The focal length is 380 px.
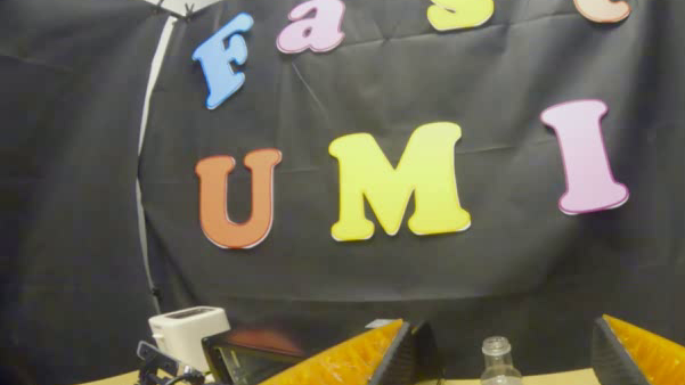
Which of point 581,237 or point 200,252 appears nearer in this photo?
point 581,237

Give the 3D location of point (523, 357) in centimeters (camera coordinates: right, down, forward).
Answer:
(39.4, 46.5, 73.1)

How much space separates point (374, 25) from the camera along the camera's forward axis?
39.65 inches

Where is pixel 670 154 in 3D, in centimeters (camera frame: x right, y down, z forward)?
(77.6, -10.6, 62.2)

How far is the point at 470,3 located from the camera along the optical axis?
0.902 metres

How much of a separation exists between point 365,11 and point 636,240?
1068mm

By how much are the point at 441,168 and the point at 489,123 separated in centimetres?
17.8

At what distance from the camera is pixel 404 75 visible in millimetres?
955

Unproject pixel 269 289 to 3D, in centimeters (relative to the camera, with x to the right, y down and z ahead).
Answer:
(-22.8, 30.3, 101.2)

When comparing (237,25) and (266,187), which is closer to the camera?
(266,187)

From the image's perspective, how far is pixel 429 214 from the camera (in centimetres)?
88.5

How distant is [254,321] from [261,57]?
0.899m

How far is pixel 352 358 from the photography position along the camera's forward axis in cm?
12.2

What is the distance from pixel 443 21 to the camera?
924mm

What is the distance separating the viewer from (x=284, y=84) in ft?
3.559

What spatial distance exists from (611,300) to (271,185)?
0.956 meters

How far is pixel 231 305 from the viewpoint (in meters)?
1.044

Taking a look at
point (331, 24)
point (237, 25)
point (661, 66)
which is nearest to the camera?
point (661, 66)

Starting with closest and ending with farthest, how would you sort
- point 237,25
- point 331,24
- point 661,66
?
point 661,66 → point 331,24 → point 237,25

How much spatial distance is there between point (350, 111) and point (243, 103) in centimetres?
37.8

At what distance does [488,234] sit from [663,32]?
2.712 ft

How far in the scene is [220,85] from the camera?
1.166 meters
